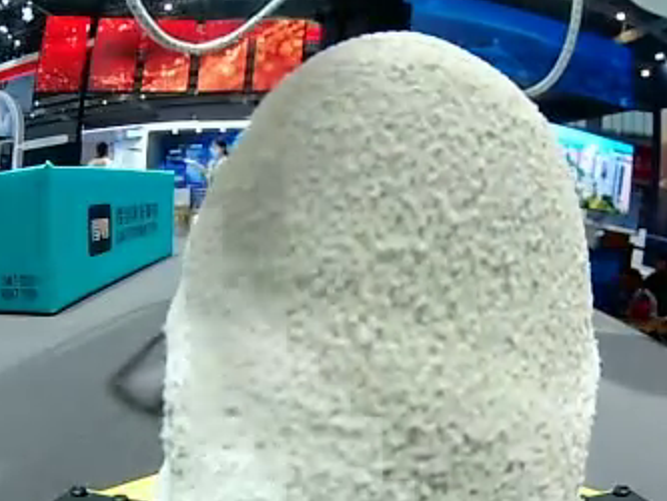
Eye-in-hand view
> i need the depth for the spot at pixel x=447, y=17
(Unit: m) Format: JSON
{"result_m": 2.208}
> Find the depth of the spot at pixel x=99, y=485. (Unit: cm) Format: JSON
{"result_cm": 13.2}
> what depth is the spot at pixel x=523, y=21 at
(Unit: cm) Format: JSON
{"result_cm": 231.3}
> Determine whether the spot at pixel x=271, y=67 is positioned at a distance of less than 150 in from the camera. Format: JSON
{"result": false}
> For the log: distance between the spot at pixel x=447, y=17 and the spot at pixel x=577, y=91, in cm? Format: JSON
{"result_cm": 131.2}
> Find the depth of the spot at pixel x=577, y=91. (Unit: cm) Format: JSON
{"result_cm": 273.9}
